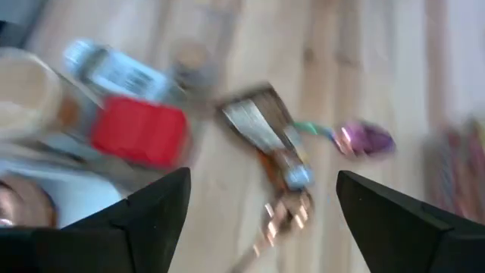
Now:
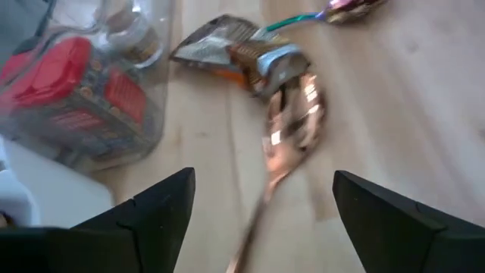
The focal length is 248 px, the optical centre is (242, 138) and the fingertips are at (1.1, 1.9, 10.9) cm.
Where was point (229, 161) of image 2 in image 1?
[236, 217]
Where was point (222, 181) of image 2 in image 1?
[227, 230]
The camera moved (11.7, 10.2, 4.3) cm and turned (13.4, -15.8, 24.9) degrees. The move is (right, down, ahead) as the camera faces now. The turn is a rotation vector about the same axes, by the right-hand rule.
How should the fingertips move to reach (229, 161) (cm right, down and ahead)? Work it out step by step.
In image 1: (236, 217)
Lens distortion: small
With the camera's turn undone = (236, 217) rotated by (-13.4, 15.8, -24.9) degrees = (362, 270)
Shift in x = 362 − 229 = 133 px
Pixels from centre = 362 − 242 = 120 px
Depth = (focal length × move right − pixels from centre × move ahead) / shift = (248 × 11.7 − 120 × 4.3) / 133 = (2901.6 − 516) / 133 = 2385.6 / 133 = 17.9 cm
Right of the camera = (x − centre x) × depth / focal length = (229 − 242) × 17.9 / 248 = -0.9 cm
Down from the camera = (y − centre y) × depth / focal length = (161 − 138) × 17.9 / 248 = 1.7 cm
From the fingertips = (right, down, depth) − fingertips = (-0.9, 1.7, 17.9) − (1.1, 1.9, 10.9) = (-2.0, -0.2, 7.0) cm
Would the fingertips close on that exact spot? no
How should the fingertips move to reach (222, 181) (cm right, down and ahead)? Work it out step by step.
In image 1: (227, 230)
Lens distortion: small
With the camera's turn undone = (227, 230) rotated by (-13.4, 15.8, -24.9) degrees = (359, 290)
Shift in x = 359 − 222 = 137 px
Pixels from centre = 359 − 242 = 117 px
Depth = (focal length × move right − pixels from centre × move ahead) / shift = (248 × 11.7 − 117 × 4.3) / 137 = (2901.6 − 503.1) / 137 = 2398.5 / 137 = 17.5 cm
Right of the camera = (x − centre x) × depth / focal length = (222 − 242) × 17.5 / 248 = -1.4 cm
Down from the camera = (y − centre y) × depth / focal length = (181 − 138) × 17.5 / 248 = 3.0 cm
From the fingertips = (right, down, depth) − fingertips = (-1.4, 3.0, 17.5) − (1.1, 1.9, 10.9) = (-2.5, 1.1, 6.6) cm
Would the fingertips close on that exact spot? no
